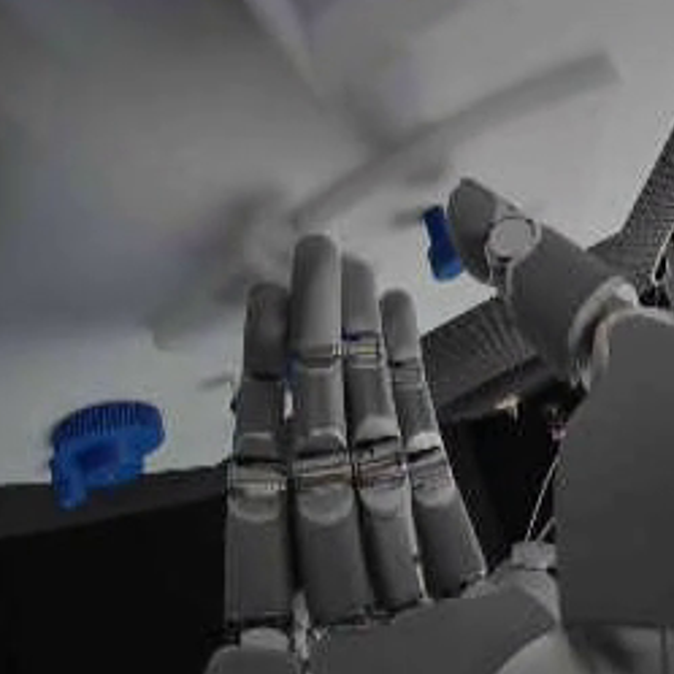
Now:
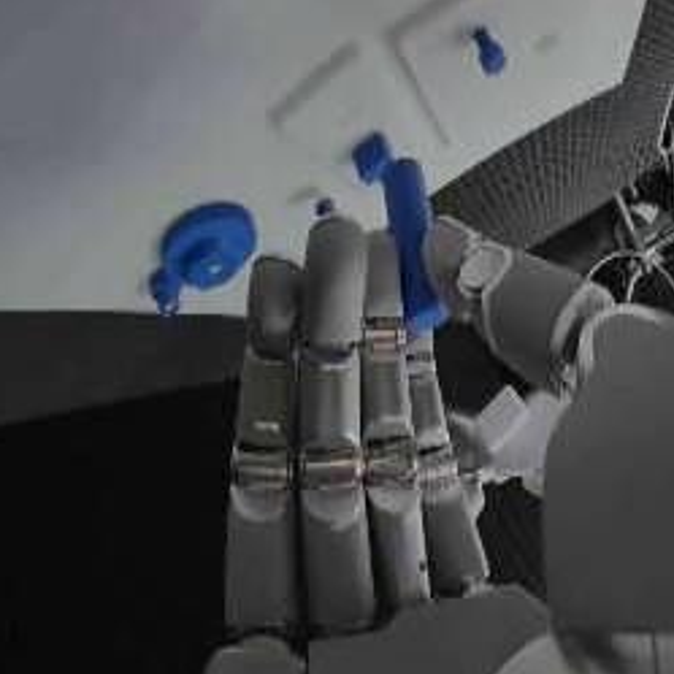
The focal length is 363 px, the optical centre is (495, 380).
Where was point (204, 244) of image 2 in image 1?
[101, 448]
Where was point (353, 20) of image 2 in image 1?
[235, 212]
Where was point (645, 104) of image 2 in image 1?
[643, 238]
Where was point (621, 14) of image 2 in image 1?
[631, 166]
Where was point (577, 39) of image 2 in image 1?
[574, 198]
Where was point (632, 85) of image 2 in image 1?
[631, 230]
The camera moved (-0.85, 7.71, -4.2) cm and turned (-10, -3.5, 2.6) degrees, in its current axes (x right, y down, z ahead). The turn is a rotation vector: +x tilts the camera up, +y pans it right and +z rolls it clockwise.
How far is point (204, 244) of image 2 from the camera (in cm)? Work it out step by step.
Same point in image 1: (101, 448)
Lens distortion: too large to triangulate
Depth: about 16.8 cm
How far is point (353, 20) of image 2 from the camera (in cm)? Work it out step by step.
Same point in image 1: (235, 212)
Lens distortion: too large to triangulate
Depth: about 12.2 cm
